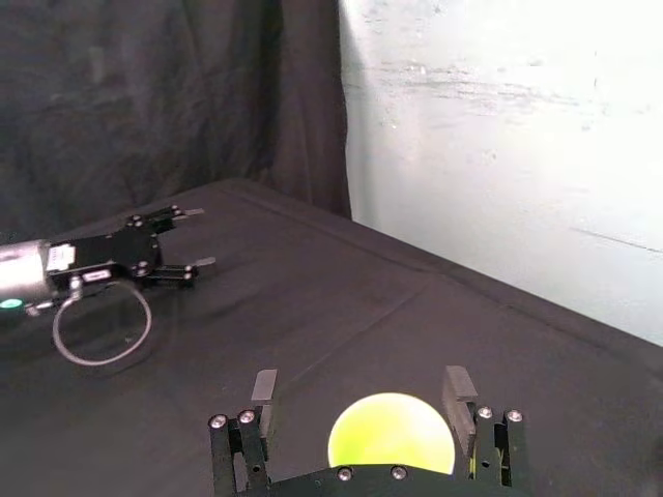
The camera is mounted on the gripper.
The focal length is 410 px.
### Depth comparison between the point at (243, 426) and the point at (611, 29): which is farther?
the point at (611, 29)

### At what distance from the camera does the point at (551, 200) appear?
25.6 inches

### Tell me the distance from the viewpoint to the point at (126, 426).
13.8 inches

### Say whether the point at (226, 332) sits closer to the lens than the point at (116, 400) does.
nope

